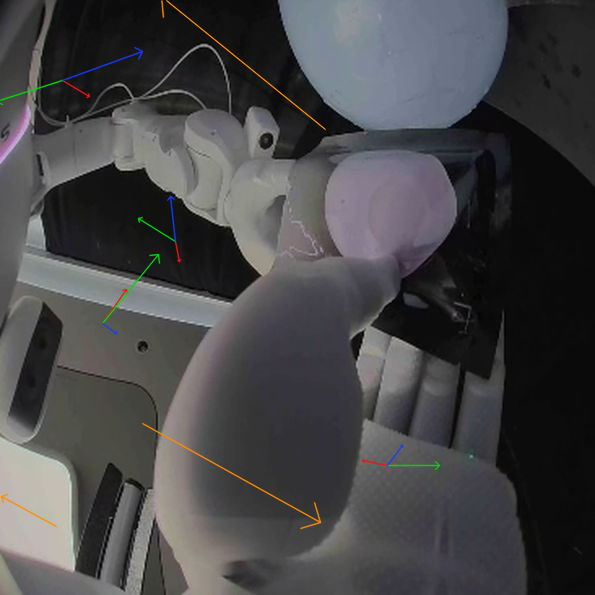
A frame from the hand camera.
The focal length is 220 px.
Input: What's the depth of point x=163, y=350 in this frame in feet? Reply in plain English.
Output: The z-distance from the camera to point x=163, y=350 is 4.7 ft.
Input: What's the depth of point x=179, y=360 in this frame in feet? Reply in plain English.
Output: Point x=179, y=360 has a depth from the camera of 4.7 ft.
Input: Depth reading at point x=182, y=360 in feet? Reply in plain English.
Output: Looking through the camera, point x=182, y=360 is about 4.7 ft away.
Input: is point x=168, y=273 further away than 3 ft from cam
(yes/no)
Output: yes
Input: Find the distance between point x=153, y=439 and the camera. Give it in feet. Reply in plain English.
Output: In camera coordinates, point x=153, y=439 has a depth of 3.6 ft.
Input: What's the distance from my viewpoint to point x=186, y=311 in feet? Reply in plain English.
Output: The distance from the camera to point x=186, y=311 comes out to 5.3 ft.
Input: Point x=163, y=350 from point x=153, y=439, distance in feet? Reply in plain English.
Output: A straight line from point x=163, y=350 to point x=153, y=439 would be 1.7 ft long.
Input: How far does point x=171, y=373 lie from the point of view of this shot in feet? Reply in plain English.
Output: The distance from the camera to point x=171, y=373 comes out to 4.5 ft.
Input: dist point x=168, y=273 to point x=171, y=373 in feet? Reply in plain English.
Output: Point x=168, y=273 and point x=171, y=373 sit about 2.0 ft from each other.
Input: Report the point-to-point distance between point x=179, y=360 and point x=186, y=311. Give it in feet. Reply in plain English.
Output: A straight line from point x=179, y=360 to point x=186, y=311 would be 1.1 ft long.
